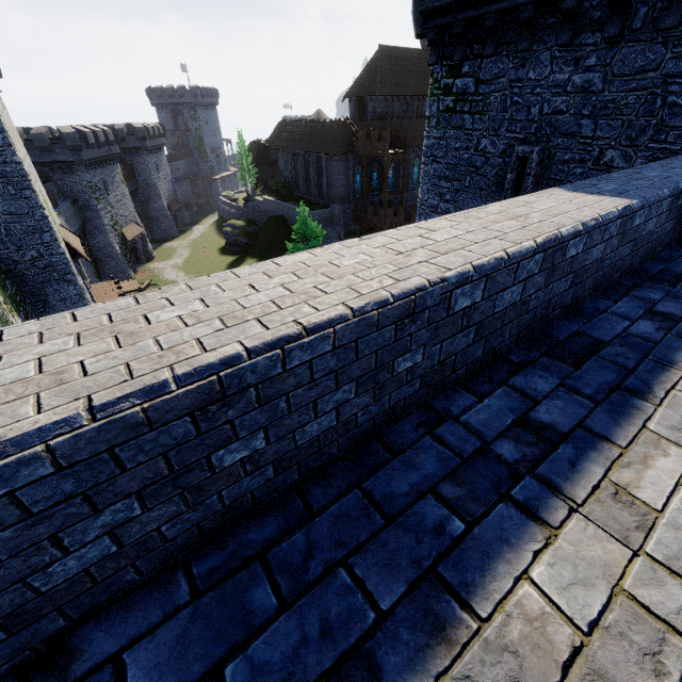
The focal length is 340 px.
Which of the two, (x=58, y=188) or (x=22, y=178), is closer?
(x=22, y=178)

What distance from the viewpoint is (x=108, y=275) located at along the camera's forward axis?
143 feet

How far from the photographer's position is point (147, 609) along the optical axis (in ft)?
5.04

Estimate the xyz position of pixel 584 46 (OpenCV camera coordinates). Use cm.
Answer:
(569, -689, 797)

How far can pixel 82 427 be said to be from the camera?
1.14 metres

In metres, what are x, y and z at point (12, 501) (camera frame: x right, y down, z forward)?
(-1.05, 0.51, 1.09)

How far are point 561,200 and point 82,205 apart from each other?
168ft

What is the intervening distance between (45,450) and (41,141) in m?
50.7

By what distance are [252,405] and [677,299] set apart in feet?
16.0

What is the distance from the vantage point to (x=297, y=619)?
148cm

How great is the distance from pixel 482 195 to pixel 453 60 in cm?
399

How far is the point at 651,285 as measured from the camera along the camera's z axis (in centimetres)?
419

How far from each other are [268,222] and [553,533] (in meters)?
54.0

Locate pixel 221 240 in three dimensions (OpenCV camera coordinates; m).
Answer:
(-21.04, -17.67, 59.84)

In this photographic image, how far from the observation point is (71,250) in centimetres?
2297

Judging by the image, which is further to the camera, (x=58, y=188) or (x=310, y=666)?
(x=58, y=188)

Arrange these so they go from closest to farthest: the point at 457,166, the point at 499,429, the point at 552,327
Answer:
the point at 499,429 < the point at 552,327 < the point at 457,166

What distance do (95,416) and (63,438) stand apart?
104mm

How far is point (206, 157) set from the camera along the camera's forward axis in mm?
79125

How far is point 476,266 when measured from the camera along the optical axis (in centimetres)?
221

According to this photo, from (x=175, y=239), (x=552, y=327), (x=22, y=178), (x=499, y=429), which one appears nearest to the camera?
(x=499, y=429)

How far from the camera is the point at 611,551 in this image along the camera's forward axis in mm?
1687

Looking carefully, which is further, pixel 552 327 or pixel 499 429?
pixel 552 327
